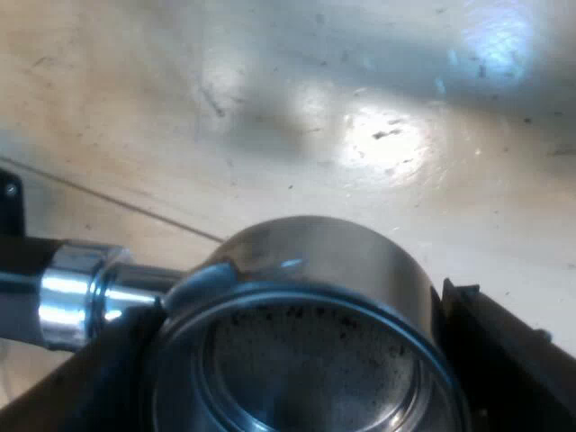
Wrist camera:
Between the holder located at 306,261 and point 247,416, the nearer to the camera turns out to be the holder located at 306,261.
